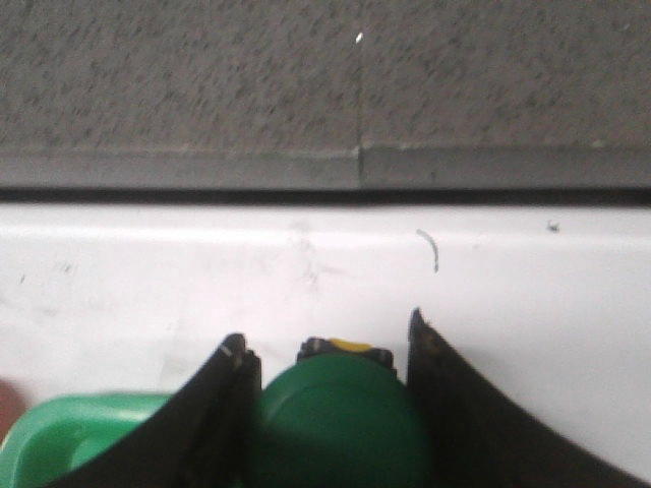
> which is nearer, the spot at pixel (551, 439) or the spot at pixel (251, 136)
The spot at pixel (551, 439)
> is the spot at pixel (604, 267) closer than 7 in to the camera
No
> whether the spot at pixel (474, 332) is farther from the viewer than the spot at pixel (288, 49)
Yes
